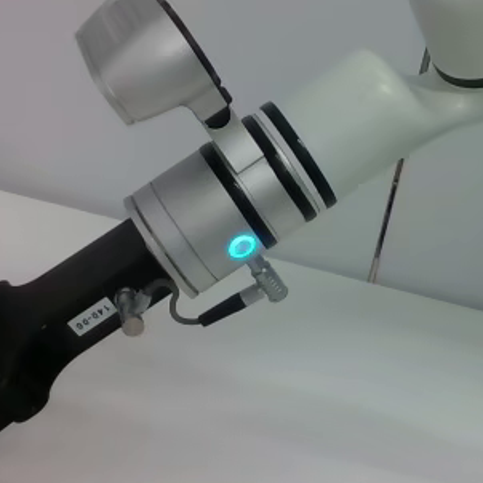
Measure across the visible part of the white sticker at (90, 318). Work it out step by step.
Real size ~ 2.0 cm
Opposite edges: (73, 330), (111, 304)
Size in pixels = sqrt((111 - 73)**2 + (330 - 304)**2) = 46 px
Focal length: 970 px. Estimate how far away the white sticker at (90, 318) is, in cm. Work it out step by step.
Distance from the camera = focal length * real size / size in pixels = 970 * 2.0 / 46 = 42.2 cm
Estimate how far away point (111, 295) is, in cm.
42.9
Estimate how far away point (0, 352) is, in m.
0.42
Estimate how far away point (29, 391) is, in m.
0.42
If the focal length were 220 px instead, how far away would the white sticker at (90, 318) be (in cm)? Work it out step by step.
Distance from the camera = focal length * real size / size in pixels = 220 * 2.0 / 46 = 9.6 cm
